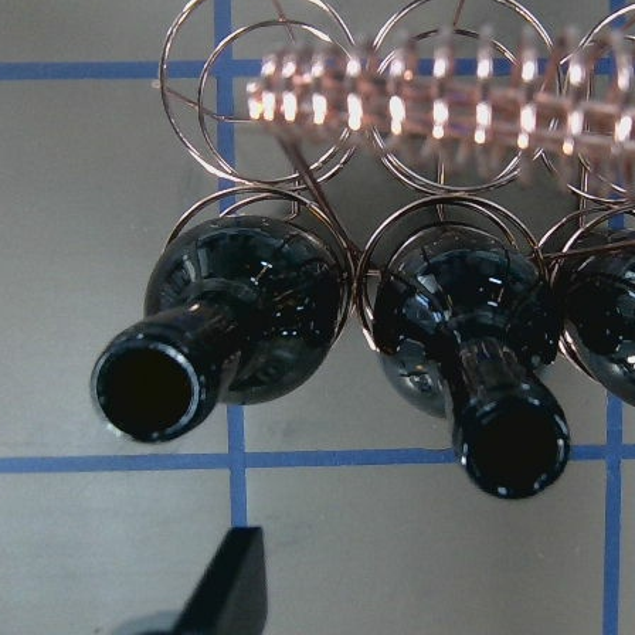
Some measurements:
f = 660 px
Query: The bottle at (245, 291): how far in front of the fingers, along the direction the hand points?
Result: 5.0 centimetres.
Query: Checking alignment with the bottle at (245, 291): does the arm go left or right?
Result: Left.
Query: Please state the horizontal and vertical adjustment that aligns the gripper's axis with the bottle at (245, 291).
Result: Left: 6.4 centimetres, then up: 5.6 centimetres.
